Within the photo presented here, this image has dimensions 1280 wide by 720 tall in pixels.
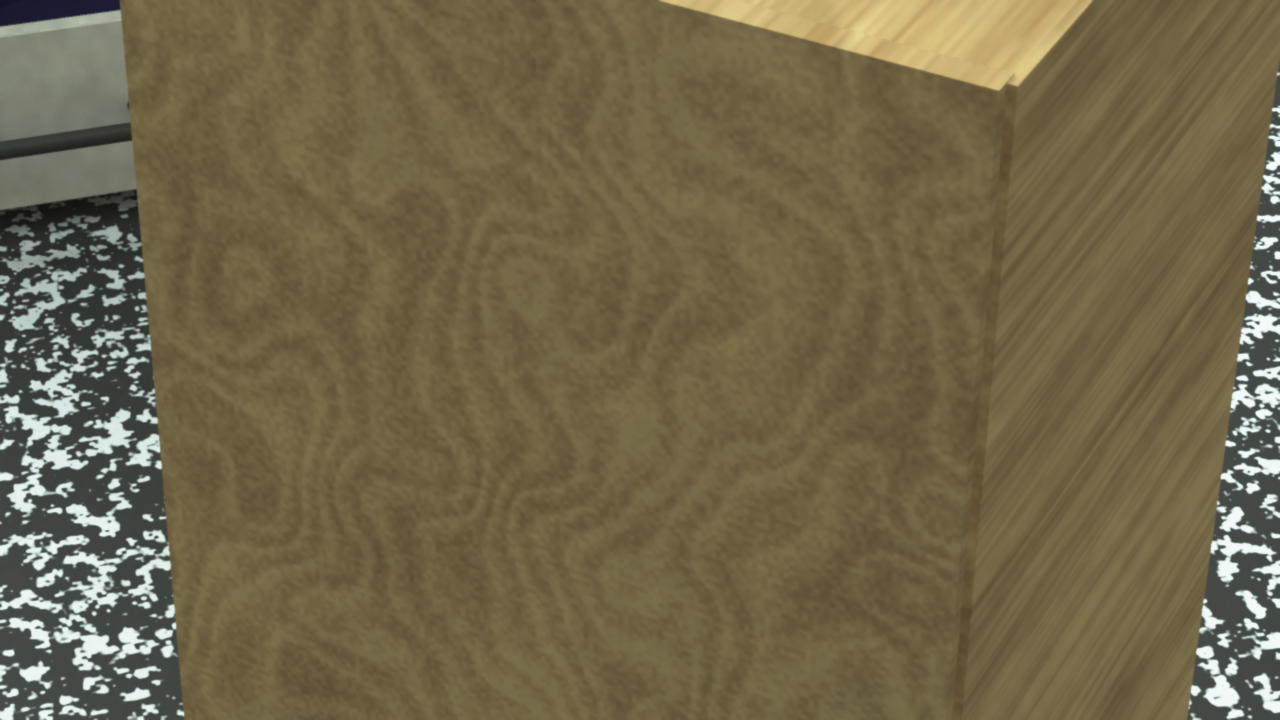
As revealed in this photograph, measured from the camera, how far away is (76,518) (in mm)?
1761

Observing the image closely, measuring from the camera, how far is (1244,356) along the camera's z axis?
189.8cm

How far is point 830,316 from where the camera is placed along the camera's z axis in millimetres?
1032

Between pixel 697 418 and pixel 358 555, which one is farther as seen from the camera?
pixel 358 555

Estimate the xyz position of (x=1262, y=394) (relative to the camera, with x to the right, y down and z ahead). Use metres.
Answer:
(0.353, 0.020, 1.867)

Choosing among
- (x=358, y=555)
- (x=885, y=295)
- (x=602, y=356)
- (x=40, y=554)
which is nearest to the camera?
(x=885, y=295)

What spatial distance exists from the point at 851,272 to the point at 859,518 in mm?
93

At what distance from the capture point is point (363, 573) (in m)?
1.198

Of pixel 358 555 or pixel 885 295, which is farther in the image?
pixel 358 555

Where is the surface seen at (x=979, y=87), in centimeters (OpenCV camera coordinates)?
(9.9, -7.9, 96.1)

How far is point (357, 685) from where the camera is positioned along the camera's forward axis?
1.232 m

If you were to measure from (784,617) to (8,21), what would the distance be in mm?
1188

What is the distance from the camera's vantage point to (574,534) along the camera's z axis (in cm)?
113.6

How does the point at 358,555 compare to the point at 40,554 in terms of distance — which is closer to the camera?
the point at 358,555

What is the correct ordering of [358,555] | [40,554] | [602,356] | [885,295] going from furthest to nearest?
1. [40,554]
2. [358,555]
3. [602,356]
4. [885,295]

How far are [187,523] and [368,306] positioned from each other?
5.95 inches

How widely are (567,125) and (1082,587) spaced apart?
287mm

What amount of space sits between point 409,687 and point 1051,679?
0.236 metres

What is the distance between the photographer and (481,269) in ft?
3.586

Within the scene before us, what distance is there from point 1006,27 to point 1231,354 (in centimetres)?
35.6

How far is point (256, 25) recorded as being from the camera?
1085 mm

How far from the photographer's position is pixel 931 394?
102.9 cm

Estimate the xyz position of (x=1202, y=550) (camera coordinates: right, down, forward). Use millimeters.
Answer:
(233, 79, 1363)
